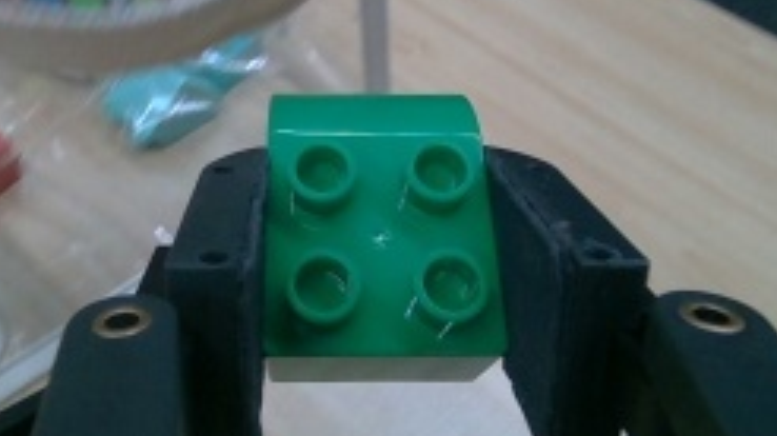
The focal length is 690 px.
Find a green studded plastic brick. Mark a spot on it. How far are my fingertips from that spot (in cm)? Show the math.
Where the fingertips would meet: pixel (369, 195), depth: about 11.2 cm
Green studded plastic brick: pixel (383, 292), depth: about 9.0 cm
Ahead = object depth - fingertip depth = 9.0 - 11.2 = -2.2 cm
Right of the fingertips: about 0.0 cm
Down from the fingertips: about 1.1 cm
Total distance = sqrt(ahead^2 + right^2 + down^2) = sqrt((-2.2)^2 + 0.0^2 + 1.1^2) = 2.5 cm
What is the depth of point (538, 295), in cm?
7.8
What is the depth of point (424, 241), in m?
0.09
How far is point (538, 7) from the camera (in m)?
0.39
